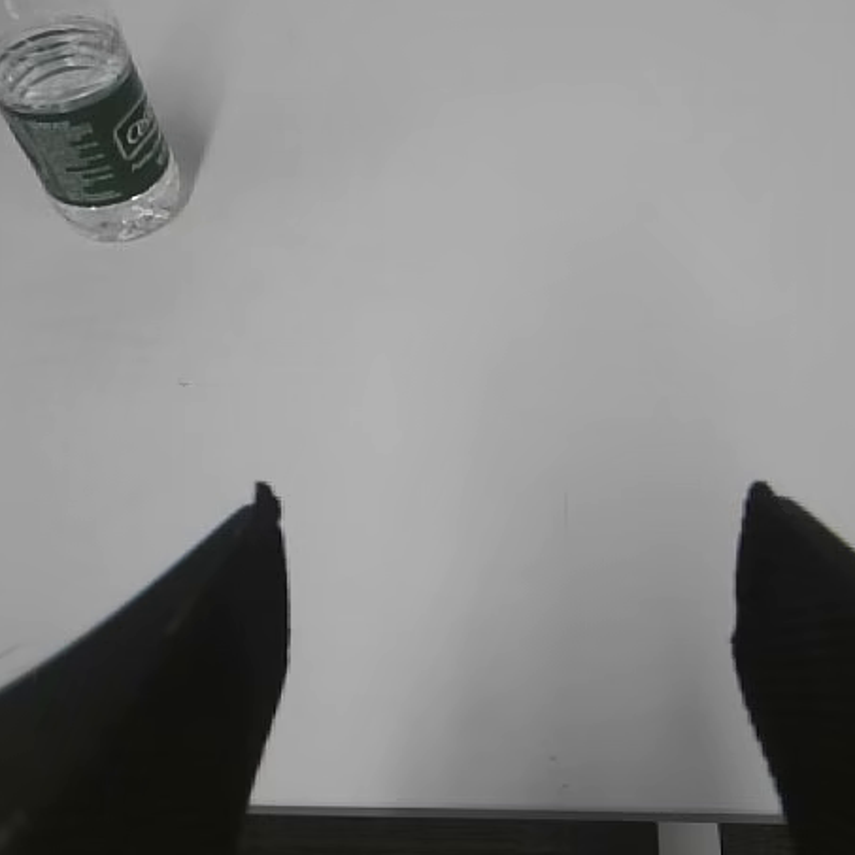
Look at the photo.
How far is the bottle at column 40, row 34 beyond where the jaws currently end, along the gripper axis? Approx. 29.8 cm
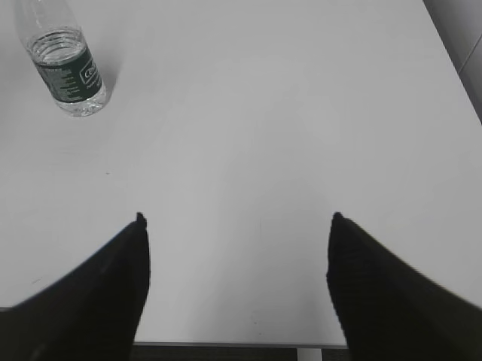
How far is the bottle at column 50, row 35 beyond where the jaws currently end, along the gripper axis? Approx. 29.8 cm
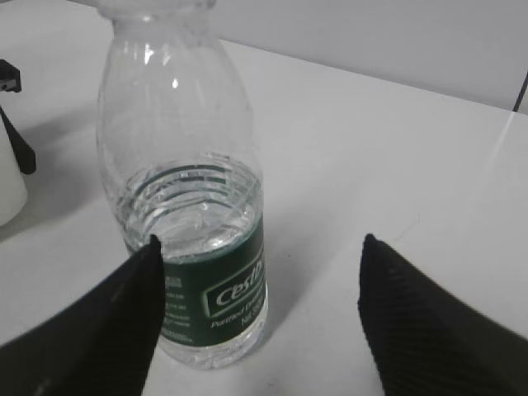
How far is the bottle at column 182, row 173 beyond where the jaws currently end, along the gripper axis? Approx. 3.7 cm
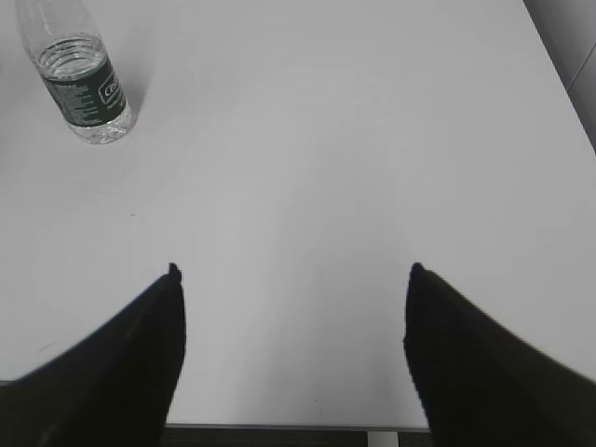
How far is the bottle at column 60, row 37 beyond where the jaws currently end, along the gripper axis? Approx. 29.7 cm
